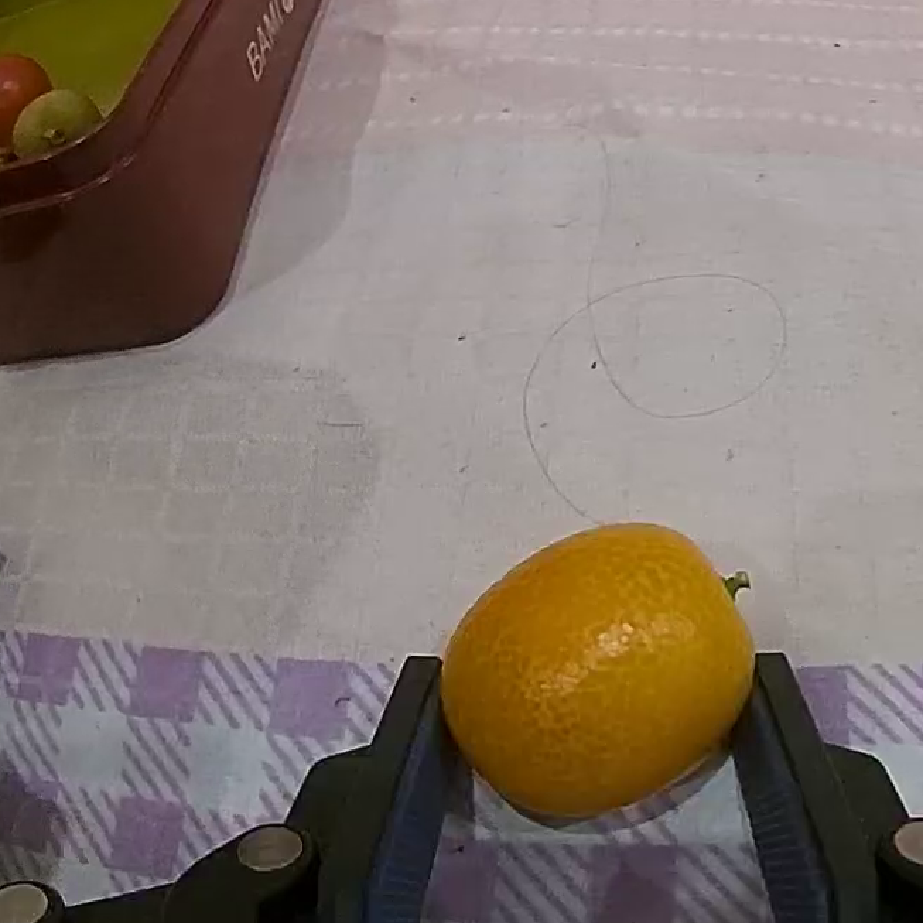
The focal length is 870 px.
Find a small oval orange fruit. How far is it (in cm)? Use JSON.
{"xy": [601, 663], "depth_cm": 9.8}
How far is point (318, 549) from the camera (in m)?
0.140
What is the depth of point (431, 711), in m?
0.105
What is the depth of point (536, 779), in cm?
10.0
